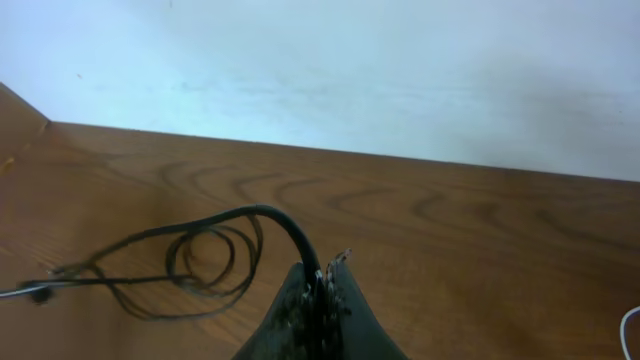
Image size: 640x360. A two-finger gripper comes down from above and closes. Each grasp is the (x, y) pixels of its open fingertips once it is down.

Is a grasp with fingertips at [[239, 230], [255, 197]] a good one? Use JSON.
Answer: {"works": true}

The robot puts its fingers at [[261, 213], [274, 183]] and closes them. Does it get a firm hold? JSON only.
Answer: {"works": false, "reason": "finger_hits_object"}

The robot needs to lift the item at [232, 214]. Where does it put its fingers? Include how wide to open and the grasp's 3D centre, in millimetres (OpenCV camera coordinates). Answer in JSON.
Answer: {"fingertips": [[260, 223], [269, 203]], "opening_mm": 40, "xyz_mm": [-90, 60, 563]}

